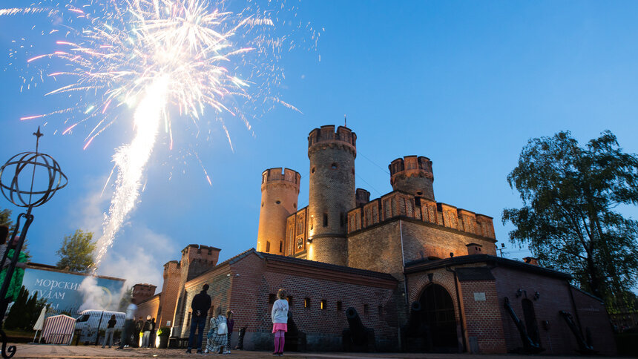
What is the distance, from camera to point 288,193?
118 ft

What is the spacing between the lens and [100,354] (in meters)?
7.20

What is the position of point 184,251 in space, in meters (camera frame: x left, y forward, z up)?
(9.75, 25.33, -5.24)

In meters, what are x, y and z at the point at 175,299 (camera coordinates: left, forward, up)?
(11.53, 28.09, -9.62)

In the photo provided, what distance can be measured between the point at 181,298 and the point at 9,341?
27.0 feet

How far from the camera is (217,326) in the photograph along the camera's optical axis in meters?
11.3

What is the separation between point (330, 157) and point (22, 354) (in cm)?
2294

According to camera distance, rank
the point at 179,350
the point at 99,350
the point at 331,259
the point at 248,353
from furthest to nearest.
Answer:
the point at 331,259 > the point at 179,350 > the point at 99,350 > the point at 248,353

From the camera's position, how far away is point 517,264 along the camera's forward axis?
17.2 metres

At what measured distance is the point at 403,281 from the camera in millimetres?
20297

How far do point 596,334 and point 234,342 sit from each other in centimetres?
1913

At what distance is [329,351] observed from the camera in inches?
644

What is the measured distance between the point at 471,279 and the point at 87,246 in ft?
142

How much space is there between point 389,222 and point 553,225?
11675mm

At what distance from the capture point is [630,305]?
22.8 metres

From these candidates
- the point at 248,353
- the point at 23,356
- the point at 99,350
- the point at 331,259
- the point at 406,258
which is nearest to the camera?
the point at 23,356

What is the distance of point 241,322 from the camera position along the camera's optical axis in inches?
576

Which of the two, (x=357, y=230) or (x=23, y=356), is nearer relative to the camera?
(x=23, y=356)

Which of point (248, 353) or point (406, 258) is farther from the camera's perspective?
point (406, 258)

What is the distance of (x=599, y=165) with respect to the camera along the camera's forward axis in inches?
920

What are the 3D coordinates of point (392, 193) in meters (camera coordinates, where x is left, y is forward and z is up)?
(-4.79, 22.70, -0.94)

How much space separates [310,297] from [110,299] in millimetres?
30334

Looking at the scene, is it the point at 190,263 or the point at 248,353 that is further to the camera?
the point at 190,263
